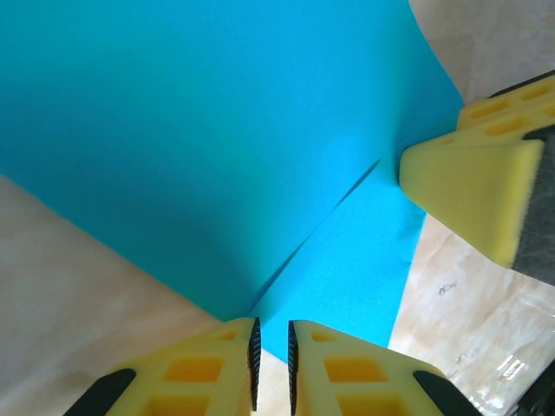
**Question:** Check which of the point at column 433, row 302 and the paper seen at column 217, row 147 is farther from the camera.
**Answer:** point at column 433, row 302

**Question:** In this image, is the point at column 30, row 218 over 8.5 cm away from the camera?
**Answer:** no

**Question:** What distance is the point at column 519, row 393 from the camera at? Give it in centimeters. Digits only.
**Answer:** 30.0

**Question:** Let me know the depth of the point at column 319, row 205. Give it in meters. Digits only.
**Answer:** 0.102

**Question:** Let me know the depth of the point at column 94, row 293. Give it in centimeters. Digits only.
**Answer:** 7.6

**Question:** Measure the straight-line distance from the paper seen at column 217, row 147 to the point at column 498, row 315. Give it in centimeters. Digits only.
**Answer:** 21.6

